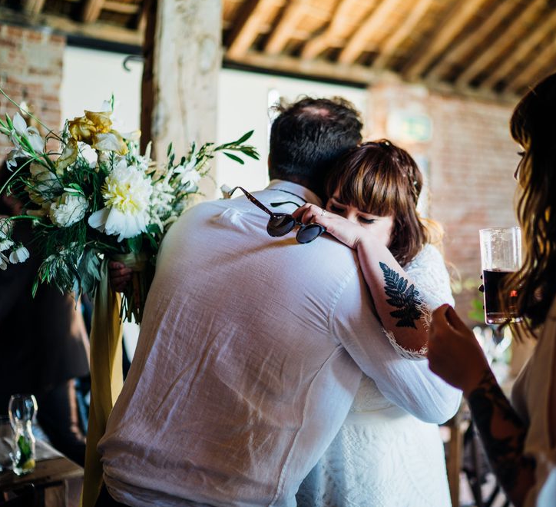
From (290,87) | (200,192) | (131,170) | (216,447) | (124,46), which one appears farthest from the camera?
(290,87)

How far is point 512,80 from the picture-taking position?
7345 mm

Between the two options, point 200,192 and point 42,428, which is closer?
point 200,192

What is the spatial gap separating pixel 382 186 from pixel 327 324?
1.53ft

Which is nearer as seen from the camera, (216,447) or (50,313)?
(216,447)

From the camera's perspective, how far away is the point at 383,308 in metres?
1.14

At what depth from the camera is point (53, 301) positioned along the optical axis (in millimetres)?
2954

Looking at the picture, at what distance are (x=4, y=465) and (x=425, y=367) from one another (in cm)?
153

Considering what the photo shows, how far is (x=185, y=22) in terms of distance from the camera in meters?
2.40

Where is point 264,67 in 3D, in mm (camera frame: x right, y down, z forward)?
(-129, -1786, 5885)

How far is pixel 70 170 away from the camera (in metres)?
1.53

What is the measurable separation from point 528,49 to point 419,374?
21.4 ft

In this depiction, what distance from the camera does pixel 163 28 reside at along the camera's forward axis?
2.39 m

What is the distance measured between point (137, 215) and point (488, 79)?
6.59m

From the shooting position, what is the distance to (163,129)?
2341mm

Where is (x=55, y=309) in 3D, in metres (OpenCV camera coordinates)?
(-1.07, 0.27, 2.95)

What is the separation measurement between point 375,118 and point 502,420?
609 centimetres

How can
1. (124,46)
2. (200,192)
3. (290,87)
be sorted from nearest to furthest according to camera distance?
(200,192) → (124,46) → (290,87)

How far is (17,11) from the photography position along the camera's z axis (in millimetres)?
4721

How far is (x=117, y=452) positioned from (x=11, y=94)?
164 inches

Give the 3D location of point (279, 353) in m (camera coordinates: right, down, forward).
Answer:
(0.00, 0.19, 1.15)

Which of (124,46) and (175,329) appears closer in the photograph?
(175,329)

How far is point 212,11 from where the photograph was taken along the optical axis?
7.97 ft
